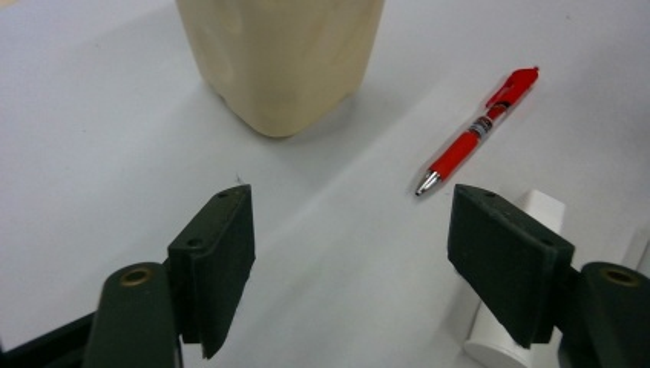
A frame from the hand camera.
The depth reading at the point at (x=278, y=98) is sixteen centimetres.
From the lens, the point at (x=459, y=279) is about seventeen centimetres away.
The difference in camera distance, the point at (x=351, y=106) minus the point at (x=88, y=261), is six centimetres.
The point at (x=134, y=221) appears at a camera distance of seventeen centimetres.
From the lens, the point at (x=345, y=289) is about sixteen centimetres away.
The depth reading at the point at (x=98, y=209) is seventeen centimetres.
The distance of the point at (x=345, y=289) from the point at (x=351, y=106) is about twelve centimetres.
